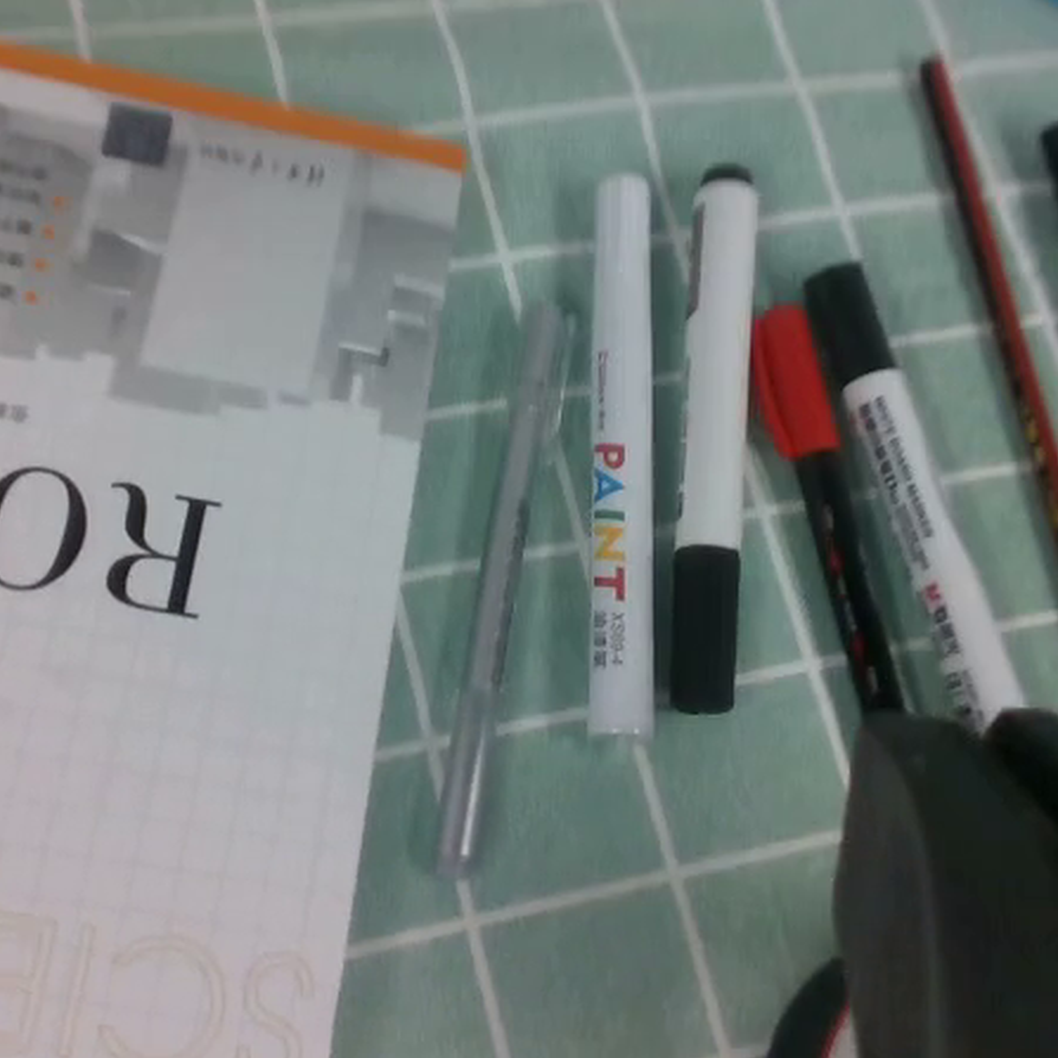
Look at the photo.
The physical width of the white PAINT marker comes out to 1.4 centimeters.
